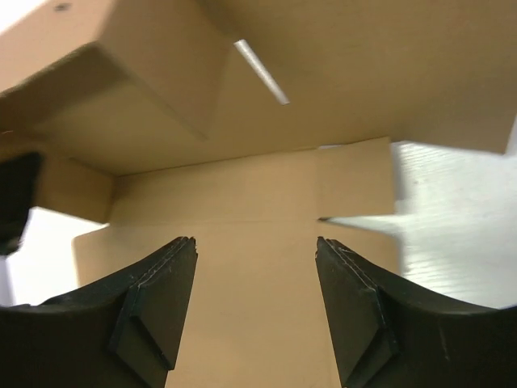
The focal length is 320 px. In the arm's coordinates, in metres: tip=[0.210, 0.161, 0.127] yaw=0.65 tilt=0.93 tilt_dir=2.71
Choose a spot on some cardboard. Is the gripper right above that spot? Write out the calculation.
Cardboard: at (368, 56)
Where the gripper would land: (338, 204)
Offset right in the picture ≈ 0.041 m
Offset up in the picture ≈ 0.087 m
Picture right, in the arm's axes = (cos(yaw), sin(yaw)) = (cos(0.65), sin(0.65)) = (0.796, 0.605)
Picture up, in the arm's axes = (-sin(yaw), cos(yaw)) = (-0.605, 0.796)
Move = offset right × picture right + offset up × picture up = 0.041 × (0.796, 0.605) + 0.087 × (-0.605, 0.796) = (-0.020, 0.094) m
New position = tip + move = (0.210, 0.161) + (-0.020, 0.094) = (0.190, 0.255) m
Length of the move = √((-0.020)² + 0.094²) = 0.096 m
Lined up (within 0.02 m)? 0.096 ≥ 0.02, so no
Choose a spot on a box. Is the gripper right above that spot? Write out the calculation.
Box: at (166, 141)
Where the gripper would land: (338, 204)
Offset right in the picture ≈ -0.138 m
Offset up in the picture ≈ 0.053 m
Picture right, in the arm's axes = (cos(yaw), sin(yaw)) = (cos(0.65), sin(0.65)) = (0.796, 0.605)
Picture up, in the arm's axes = (-sin(yaw), cos(yaw)) = (-0.605, 0.796)
Move = offset right × picture right + offset up × picture up = -0.138 × (0.796, 0.605) + 0.053 × (-0.605, 0.796) = (-0.142, -0.041) m
New position = tip + move = (0.210, 0.161) + (-0.142, -0.041) = (0.068, 0.120) m
Length of the move = √((-0.142)² + (-0.041)²) = 0.148 m
Lined up (within 0.02 m)? 0.148 ≥ 0.02, so no
